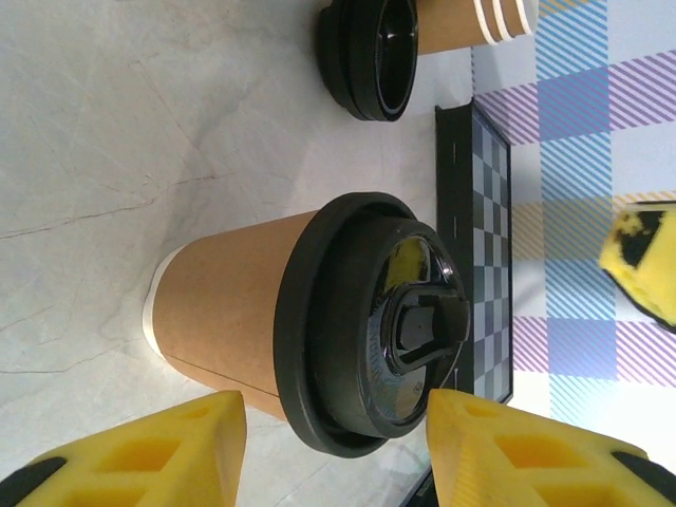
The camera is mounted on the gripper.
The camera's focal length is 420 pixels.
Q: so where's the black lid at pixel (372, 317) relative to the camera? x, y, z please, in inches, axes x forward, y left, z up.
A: 4.6, -0.4, -0.7
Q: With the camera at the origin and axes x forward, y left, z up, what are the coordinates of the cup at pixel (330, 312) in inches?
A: 4.4, 0.0, -0.6
